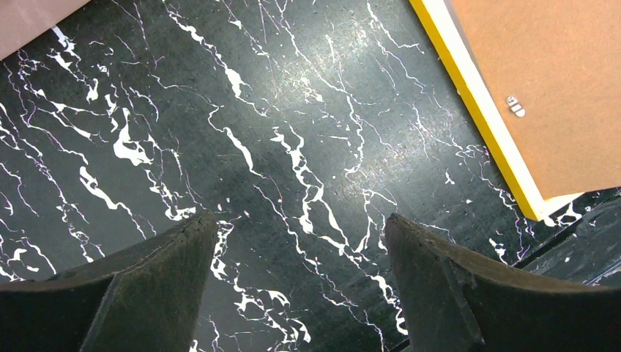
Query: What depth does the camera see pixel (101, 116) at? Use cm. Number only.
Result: 30.6
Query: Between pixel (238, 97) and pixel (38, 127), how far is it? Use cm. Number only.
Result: 19.6
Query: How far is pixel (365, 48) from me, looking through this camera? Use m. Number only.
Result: 0.311
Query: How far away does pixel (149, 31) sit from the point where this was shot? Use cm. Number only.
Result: 29.6
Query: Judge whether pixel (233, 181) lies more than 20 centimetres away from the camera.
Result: yes
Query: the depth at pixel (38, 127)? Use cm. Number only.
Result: 30.4
